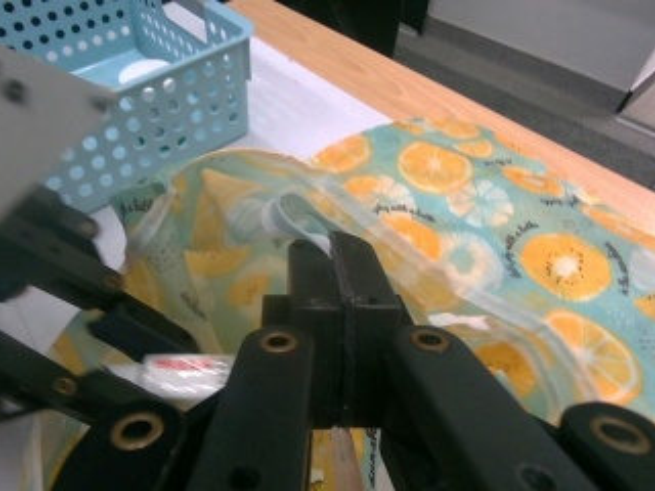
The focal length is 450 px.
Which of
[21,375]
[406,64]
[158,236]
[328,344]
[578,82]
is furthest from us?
[406,64]

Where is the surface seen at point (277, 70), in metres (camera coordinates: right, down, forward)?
(-0.048, -0.167, 0.420)

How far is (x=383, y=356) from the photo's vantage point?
3.17 inches

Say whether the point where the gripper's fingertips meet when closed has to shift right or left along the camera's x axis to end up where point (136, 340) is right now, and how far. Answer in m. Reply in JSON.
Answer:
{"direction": "left", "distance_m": 0.072}

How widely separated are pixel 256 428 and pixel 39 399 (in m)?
0.110

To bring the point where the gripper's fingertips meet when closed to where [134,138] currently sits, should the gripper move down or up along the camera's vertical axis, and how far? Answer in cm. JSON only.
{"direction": "up", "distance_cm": 7.7}

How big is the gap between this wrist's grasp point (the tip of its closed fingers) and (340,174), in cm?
21.3

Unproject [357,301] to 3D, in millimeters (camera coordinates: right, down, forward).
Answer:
(5, 10, 83)

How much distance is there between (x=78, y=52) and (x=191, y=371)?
38.2cm

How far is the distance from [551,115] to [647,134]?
27.0 cm

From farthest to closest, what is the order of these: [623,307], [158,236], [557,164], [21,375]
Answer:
[557,164] → [623,307] → [158,236] → [21,375]

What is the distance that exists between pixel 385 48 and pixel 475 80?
0.426 meters

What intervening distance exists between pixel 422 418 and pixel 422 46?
188.7 centimetres

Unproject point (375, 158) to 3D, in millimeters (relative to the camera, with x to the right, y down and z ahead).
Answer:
(34, -63, 327)

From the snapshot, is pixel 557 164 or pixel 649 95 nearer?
pixel 557 164

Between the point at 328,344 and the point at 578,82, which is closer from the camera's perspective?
the point at 328,344

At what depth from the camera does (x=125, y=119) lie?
266 mm

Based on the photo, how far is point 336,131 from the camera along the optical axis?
0.367m

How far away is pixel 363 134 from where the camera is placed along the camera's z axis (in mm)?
344

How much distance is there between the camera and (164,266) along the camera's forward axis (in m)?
0.178

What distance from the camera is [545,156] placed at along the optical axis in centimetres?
37.4

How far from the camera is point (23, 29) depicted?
0.361 meters

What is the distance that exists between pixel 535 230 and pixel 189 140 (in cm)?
24.0

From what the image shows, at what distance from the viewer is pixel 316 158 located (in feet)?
1.077

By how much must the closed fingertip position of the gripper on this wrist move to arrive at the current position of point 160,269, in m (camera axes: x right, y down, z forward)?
(-0.067, 0.003, 0.066)

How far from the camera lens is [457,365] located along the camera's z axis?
70 mm

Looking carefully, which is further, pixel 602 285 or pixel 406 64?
pixel 406 64
